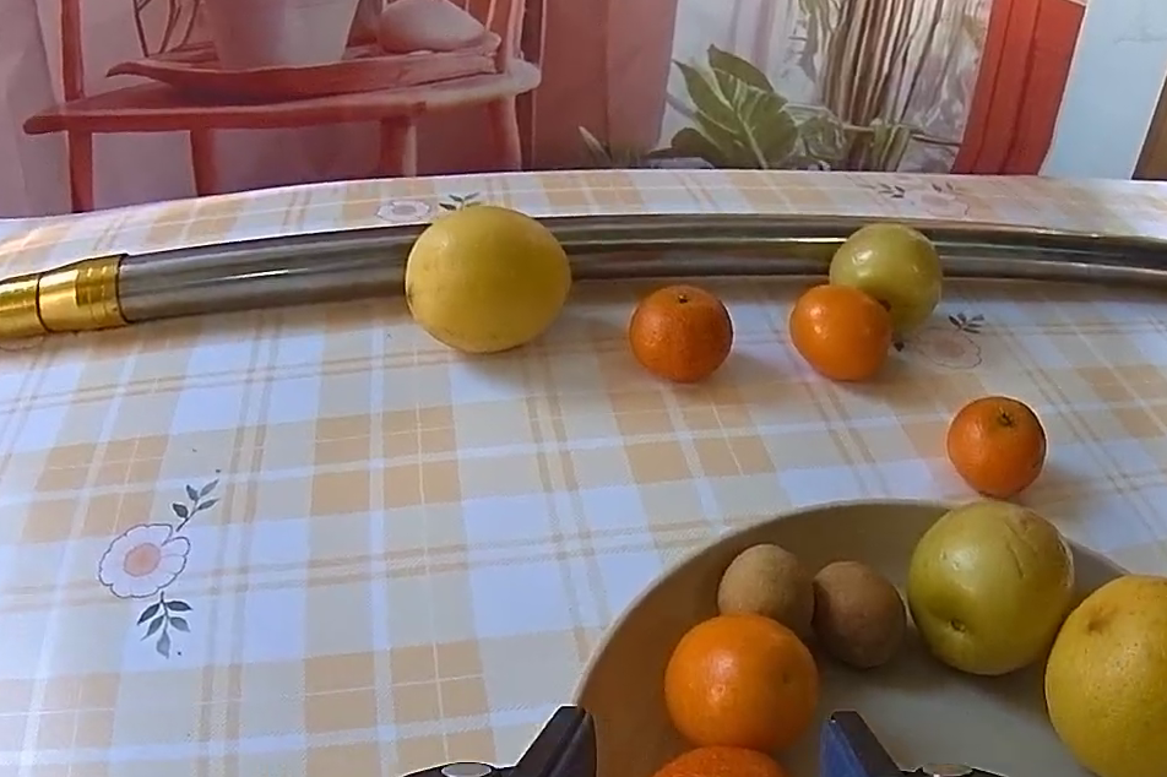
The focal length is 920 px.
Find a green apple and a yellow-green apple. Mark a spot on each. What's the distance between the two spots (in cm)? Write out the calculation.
Green apple: pixel (886, 270), depth ≈ 35.5 cm
Yellow-green apple: pixel (991, 588), depth ≈ 22.8 cm
Offset in the image plane ≈ 11.7 cm
Depth offset = 35.5 - 22.8 = 12.7 cm
Straight-line distance = √(offset in the image plane² + depth offset²) = √(11.7² + 12.7²) = 17.3 cm
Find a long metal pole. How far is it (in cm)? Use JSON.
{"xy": [1027, 255], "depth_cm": 42.3}
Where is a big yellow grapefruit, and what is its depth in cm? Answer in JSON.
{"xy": [1150, 684], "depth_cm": 19.9}
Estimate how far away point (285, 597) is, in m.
0.246
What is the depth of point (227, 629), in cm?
23.6
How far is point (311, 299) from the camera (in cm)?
34.9
